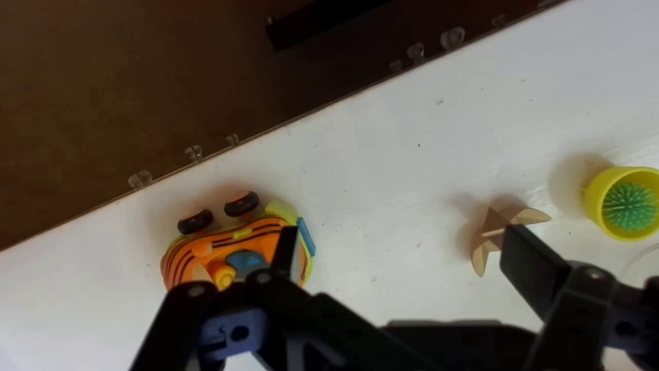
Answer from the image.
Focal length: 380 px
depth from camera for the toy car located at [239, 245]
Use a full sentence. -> Along the camera's viewing axis, the toy car located at [239, 245] is 28.4 cm out.
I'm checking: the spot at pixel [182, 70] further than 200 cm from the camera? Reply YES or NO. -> NO.
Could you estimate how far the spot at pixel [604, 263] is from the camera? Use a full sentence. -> The estimated depth of the spot at pixel [604, 263] from the camera is 33.4 cm.
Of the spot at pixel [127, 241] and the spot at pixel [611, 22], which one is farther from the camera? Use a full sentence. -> When the spot at pixel [611, 22] and the spot at pixel [127, 241] are compared by camera distance, the farther is the spot at pixel [127, 241].
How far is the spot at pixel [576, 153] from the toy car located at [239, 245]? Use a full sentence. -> The distance from the spot at pixel [576, 153] to the toy car located at [239, 245] is 28.2 cm.
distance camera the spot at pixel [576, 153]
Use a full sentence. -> In this image, the depth of the spot at pixel [576, 153] is roughly 31.1 cm.
